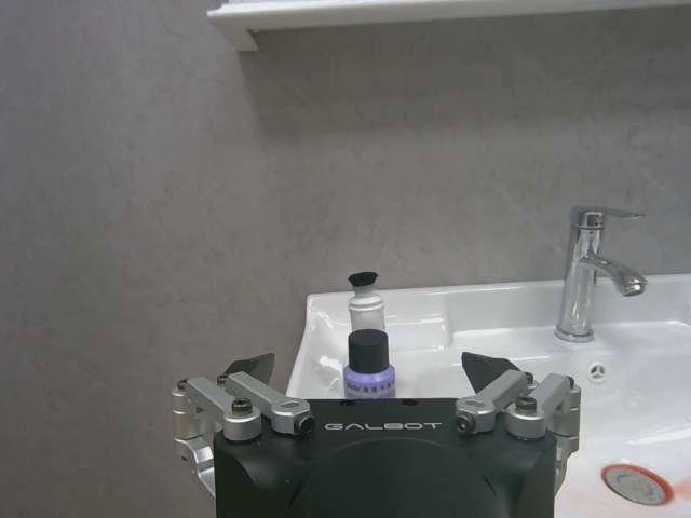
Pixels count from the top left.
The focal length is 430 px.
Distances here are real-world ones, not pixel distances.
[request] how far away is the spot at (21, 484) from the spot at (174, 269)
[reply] Somewhere around 0.516 meters.
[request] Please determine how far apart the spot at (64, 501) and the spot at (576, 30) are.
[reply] Roughly 1.160 meters in a straight line.
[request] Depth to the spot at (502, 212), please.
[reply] Close to 0.656 meters.
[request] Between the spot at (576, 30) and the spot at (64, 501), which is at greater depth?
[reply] The spot at (64, 501).
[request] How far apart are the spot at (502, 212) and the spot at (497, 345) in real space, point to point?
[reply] approx 0.204 meters
